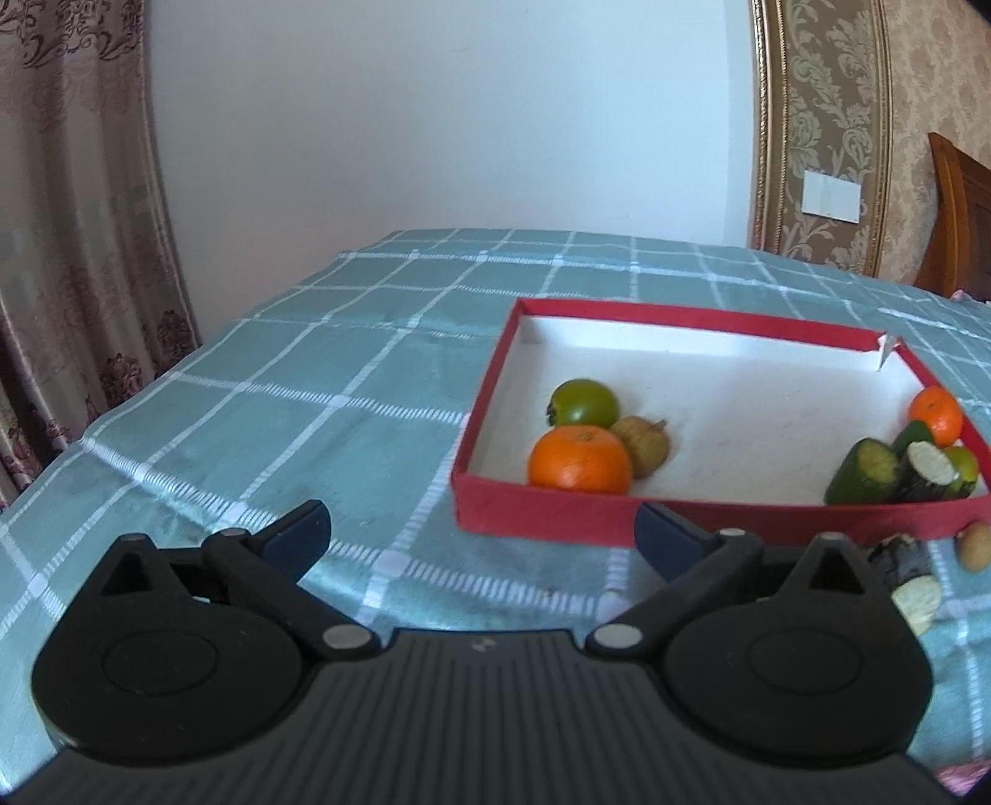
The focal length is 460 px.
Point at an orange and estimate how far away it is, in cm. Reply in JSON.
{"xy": [573, 457], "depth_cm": 17.6}
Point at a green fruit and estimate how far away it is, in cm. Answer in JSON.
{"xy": [583, 400], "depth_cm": 21.9}
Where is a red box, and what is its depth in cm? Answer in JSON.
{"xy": [728, 359], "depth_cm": 30.1}
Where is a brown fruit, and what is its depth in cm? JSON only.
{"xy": [645, 439], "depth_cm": 20.1}
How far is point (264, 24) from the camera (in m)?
0.619
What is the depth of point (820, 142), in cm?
63.7
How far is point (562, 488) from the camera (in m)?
0.172
